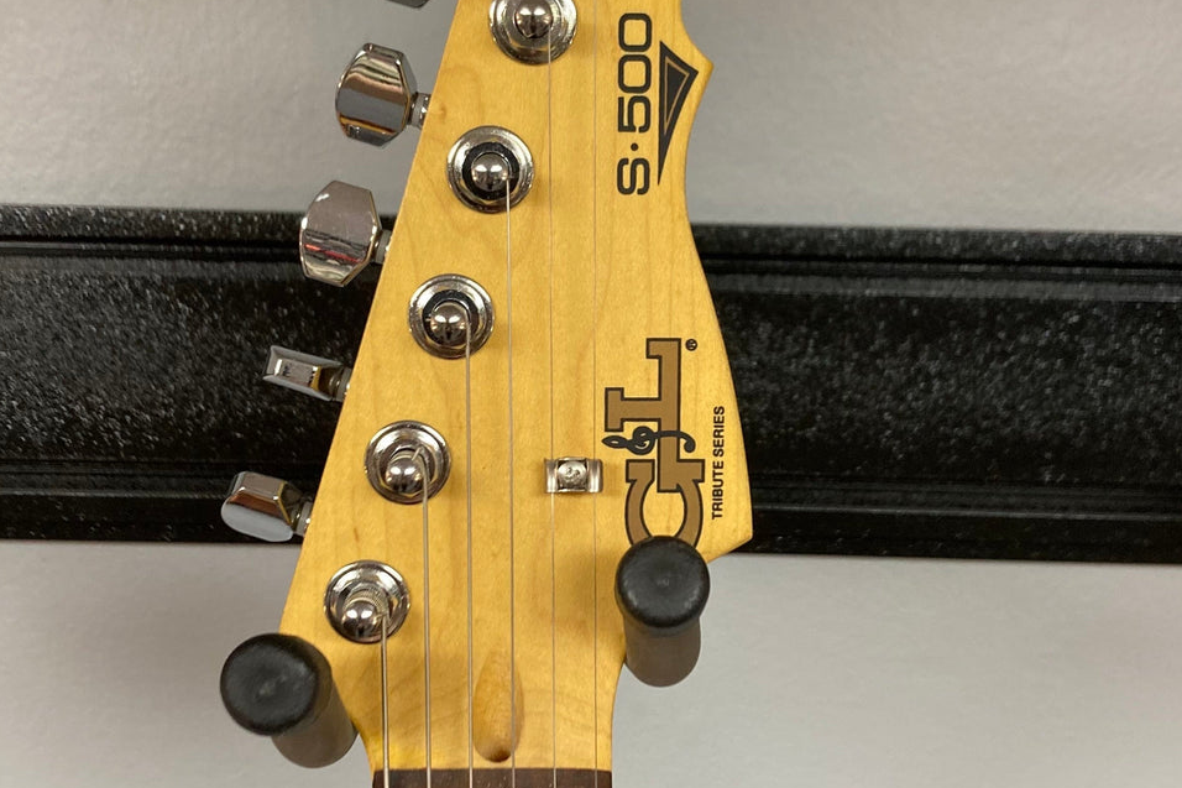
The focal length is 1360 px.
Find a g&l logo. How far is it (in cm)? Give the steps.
Position in the image: (657, 445)
Endpoints: (647, 340), (664, 533)
Span in the image = √((664 − 647)² + (533 − 340)²) = 194 px
Actual span ≈ 3.5 cm
Distance = focal length × actual span / span in the image = 1360 × 3.5 / 194 = 24.5 cm
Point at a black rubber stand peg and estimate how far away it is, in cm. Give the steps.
Position in the image: (662, 608)
Endpoints: (660, 684), (662, 535)
Span in the image = √((662 − 660)² + (684 − 535)²) = 149 px
Actual span ≈ 2.3 cm
Distance = focal length × actual span / span in the image = 1360 × 2.3 / 149 = 21.0 cm
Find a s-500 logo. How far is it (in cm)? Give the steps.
Position in the image: (646, 102)
Endpoints: (642, 193), (648, 14)
Span in the image = √((648 − 642)² + (193 − 14)²) = 179 px
Actual span ≈ 3.2 cm
Distance = focal length × actual span / span in the image = 1360 × 3.2 / 179 = 24.3 cm
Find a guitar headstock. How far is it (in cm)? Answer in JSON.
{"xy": [538, 257], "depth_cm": 24.3}
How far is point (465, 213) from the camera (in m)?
0.241
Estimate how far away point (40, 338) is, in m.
0.307
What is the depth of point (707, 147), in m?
0.312
